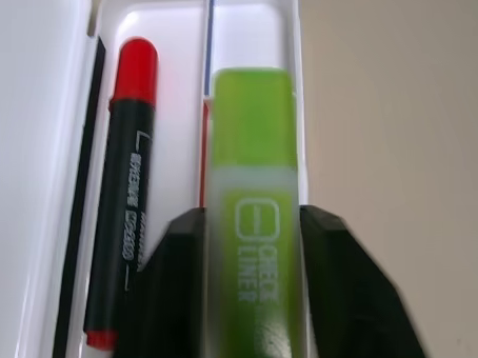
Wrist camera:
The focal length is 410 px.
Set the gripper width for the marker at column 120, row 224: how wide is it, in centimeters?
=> Close to 1.7 cm.
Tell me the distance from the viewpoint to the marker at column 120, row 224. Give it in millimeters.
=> About 151 mm from the camera.
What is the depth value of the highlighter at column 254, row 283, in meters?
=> Depth: 0.105 m.
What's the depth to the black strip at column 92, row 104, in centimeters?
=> Somewhere near 17.6 cm.
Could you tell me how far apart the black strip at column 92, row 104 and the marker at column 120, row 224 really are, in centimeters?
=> They're about 5.9 cm apart.
